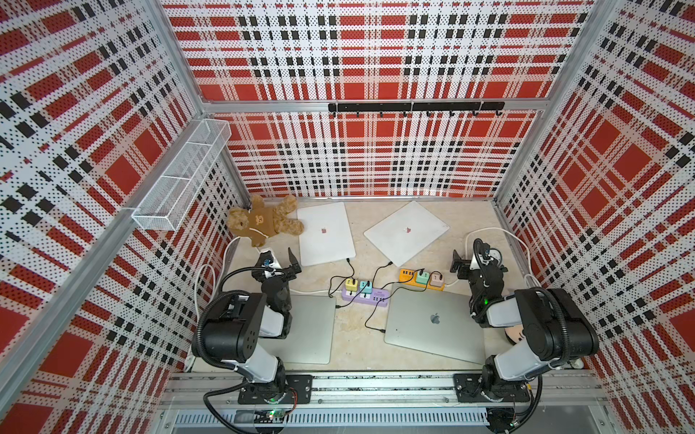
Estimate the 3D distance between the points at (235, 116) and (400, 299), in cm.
88.1
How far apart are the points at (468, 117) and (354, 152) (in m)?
0.448
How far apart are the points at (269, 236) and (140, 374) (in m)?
0.549
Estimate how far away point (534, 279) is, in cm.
100.9
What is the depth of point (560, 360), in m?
0.494
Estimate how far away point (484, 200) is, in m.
1.270
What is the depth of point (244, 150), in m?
1.069
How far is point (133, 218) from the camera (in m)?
0.616
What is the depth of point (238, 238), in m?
1.093
